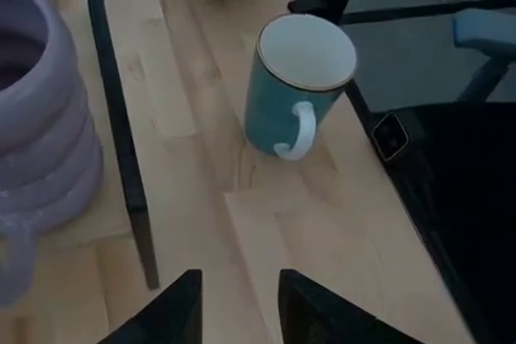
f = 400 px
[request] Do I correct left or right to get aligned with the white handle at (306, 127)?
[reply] right
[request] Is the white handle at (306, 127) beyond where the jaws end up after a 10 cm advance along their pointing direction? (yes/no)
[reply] yes
